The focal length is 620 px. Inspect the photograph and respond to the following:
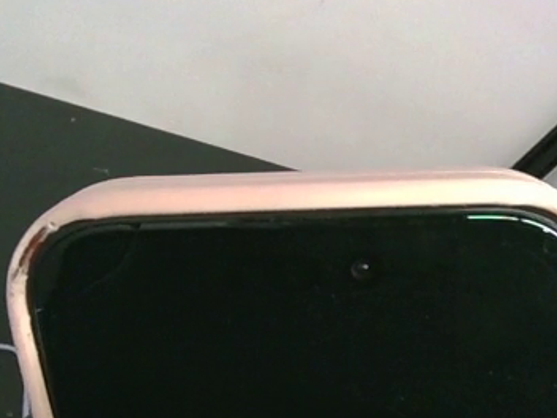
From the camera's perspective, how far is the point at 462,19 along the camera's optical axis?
0.62 metres

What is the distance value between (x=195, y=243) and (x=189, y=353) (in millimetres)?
15

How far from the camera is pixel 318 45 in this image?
1.965 ft

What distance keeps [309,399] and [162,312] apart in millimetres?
22

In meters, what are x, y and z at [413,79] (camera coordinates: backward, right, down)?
(-0.661, 0.144, -0.137)

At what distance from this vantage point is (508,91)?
70.9 centimetres

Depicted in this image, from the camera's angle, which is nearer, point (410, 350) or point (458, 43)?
point (410, 350)

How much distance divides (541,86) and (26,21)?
21.58 inches

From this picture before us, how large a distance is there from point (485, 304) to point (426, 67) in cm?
61.4

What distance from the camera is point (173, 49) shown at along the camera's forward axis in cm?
56.4

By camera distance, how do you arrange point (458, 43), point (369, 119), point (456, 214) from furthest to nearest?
point (369, 119), point (458, 43), point (456, 214)

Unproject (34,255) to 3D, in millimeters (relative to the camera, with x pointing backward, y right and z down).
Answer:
(-76, -29, 6)

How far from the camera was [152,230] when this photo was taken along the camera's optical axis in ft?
0.24

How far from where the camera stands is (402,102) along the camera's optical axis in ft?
2.23

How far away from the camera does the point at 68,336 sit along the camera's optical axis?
7.8cm

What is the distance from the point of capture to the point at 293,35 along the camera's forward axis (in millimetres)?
584

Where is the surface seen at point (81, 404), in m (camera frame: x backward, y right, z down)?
(-0.080, -0.025, 0.025)

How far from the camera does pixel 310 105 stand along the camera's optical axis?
651 mm

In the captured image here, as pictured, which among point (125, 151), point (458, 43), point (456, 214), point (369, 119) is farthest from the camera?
point (369, 119)

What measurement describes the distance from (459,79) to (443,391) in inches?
25.47

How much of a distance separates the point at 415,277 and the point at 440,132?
688 mm

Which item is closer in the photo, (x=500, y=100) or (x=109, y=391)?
(x=109, y=391)

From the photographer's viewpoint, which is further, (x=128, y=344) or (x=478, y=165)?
(x=478, y=165)
